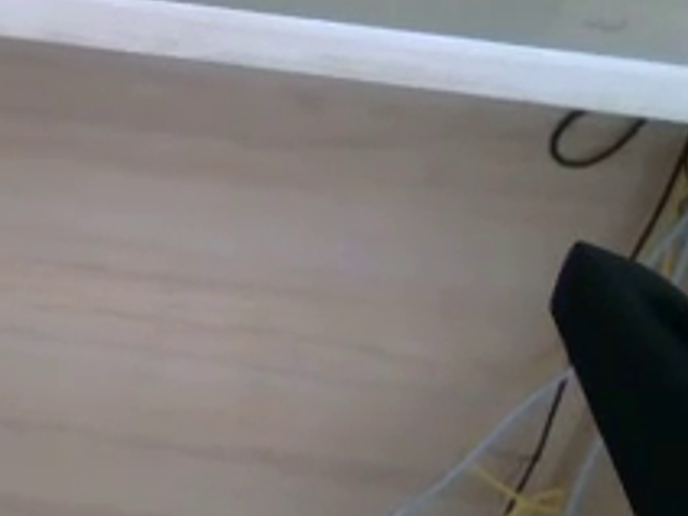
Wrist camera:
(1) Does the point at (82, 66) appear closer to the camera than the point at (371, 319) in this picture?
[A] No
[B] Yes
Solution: [B]
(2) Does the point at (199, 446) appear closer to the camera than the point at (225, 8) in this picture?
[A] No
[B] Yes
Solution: [A]
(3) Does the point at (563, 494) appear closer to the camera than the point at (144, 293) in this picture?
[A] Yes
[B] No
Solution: [B]
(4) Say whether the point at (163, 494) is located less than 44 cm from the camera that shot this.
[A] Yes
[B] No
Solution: [B]
